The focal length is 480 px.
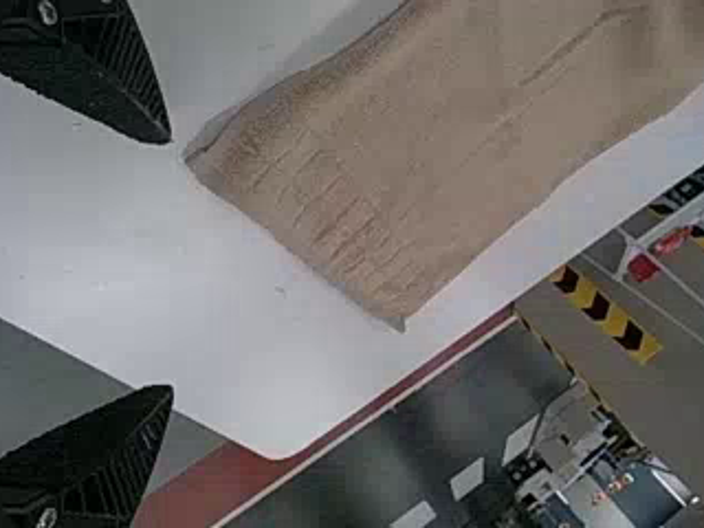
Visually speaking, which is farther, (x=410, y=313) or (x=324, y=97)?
(x=410, y=313)

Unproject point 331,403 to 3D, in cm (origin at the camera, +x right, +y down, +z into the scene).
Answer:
(-2.6, 17.1, 58.4)

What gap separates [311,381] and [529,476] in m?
8.787

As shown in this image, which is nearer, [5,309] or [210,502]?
[5,309]

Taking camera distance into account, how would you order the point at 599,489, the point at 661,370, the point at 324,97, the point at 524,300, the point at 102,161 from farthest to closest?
the point at 599,489 → the point at 524,300 → the point at 661,370 → the point at 324,97 → the point at 102,161

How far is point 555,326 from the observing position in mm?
2676

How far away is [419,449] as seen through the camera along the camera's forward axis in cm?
428.6

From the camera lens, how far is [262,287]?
380 mm

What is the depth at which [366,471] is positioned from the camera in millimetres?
3839

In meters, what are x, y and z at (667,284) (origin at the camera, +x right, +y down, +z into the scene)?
(1.468, 0.097, 2.178)

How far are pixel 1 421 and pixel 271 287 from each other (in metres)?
1.557

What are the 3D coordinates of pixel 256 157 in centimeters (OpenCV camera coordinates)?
(-5.8, -6.5, 29.0)

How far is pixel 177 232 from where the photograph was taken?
303 millimetres

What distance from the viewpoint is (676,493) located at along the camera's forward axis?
8684 millimetres

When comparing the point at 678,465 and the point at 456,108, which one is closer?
the point at 456,108

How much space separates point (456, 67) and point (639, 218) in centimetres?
245.6

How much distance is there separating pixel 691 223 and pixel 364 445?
241.6 centimetres

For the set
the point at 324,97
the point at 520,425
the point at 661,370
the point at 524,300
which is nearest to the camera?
the point at 324,97

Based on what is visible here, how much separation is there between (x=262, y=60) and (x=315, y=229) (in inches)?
5.36

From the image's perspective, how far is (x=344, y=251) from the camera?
395mm

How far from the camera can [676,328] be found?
2.055 meters

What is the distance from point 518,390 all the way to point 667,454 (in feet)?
7.887

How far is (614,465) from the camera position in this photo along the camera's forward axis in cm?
911.8
